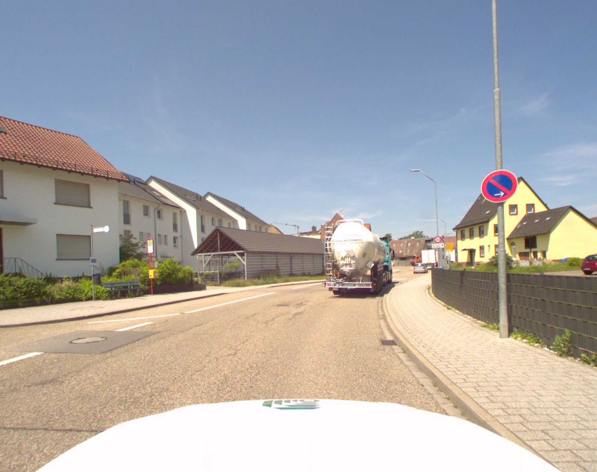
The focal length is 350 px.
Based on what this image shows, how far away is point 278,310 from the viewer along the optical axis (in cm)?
1260

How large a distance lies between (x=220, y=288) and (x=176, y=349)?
1734 cm

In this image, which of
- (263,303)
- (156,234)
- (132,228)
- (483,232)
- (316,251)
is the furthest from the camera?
(483,232)

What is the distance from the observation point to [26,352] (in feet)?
20.3

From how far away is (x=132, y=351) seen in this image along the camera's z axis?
621cm

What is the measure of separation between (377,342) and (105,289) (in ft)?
43.9

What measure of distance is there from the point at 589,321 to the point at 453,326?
3.27 meters

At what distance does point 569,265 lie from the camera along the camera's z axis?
3112cm

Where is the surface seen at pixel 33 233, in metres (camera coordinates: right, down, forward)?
(-12.66, -0.11, 16.34)

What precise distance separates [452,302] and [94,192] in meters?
18.4

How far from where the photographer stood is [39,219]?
54.6 feet

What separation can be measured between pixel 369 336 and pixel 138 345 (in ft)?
15.8

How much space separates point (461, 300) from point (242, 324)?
20.7 feet

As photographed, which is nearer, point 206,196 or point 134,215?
point 134,215

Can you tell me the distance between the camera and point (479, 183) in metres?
7.07

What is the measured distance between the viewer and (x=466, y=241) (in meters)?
57.1

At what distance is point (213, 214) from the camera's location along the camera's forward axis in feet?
146

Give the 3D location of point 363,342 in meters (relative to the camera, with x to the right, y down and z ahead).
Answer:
(1.31, 2.15, 7.02)

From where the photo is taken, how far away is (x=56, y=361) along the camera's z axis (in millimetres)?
5536

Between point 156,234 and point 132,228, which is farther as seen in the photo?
point 156,234

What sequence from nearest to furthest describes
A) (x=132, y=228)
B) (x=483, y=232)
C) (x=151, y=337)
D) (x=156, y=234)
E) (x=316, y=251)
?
(x=151, y=337) → (x=132, y=228) → (x=156, y=234) → (x=316, y=251) → (x=483, y=232)

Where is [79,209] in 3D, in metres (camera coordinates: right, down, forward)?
(-11.56, -1.36, 18.23)

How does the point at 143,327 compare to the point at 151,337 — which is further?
the point at 143,327
